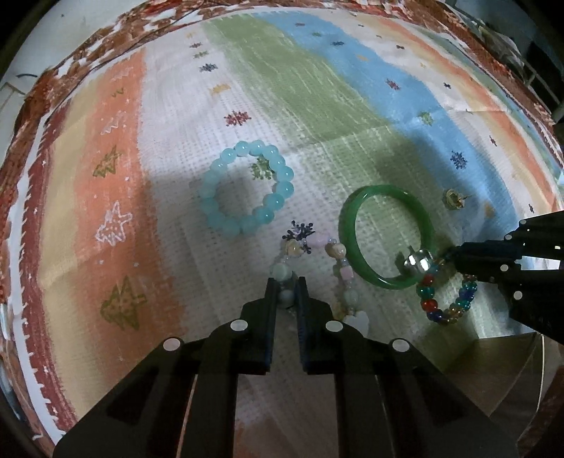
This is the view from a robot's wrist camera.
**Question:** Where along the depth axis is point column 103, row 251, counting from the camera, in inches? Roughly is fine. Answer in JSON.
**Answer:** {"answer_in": 5}

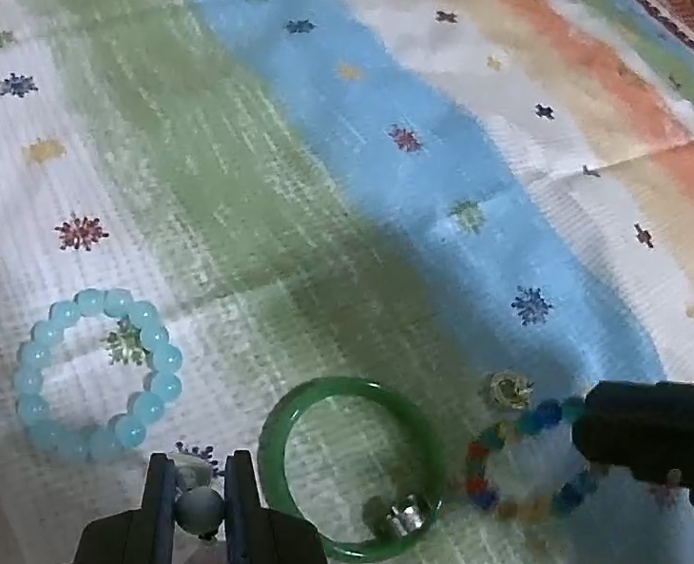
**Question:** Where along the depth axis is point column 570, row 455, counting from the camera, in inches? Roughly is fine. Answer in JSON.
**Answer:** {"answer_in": 10}

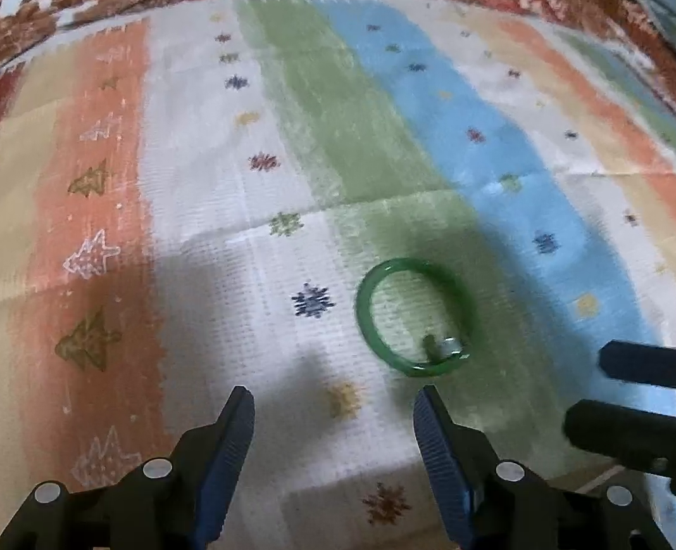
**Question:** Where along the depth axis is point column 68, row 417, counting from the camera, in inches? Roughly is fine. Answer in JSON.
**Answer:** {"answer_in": 6}

